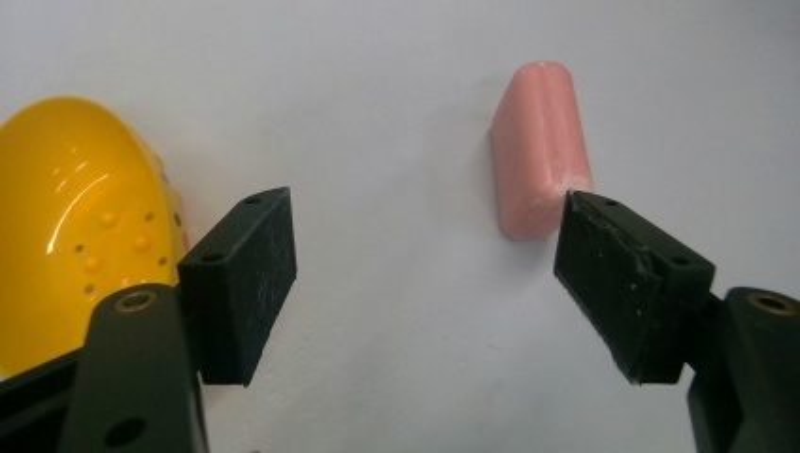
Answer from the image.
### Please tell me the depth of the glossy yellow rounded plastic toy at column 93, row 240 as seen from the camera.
7.3 in

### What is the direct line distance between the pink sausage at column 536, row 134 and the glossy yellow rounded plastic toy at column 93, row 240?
8.1 in

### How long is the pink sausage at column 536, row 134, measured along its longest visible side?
3.3 in

